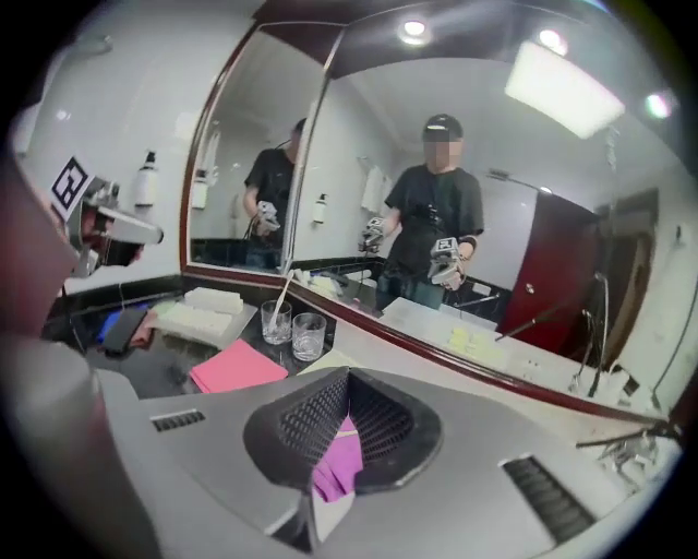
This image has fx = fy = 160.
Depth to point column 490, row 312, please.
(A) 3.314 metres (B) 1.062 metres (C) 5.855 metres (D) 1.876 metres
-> D
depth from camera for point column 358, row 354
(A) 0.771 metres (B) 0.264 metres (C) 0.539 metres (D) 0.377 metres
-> D
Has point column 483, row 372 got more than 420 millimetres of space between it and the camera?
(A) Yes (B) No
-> B
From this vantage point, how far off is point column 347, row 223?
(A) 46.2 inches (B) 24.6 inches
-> A
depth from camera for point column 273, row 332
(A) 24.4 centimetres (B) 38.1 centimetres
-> B
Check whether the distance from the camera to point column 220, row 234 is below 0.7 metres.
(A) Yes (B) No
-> B
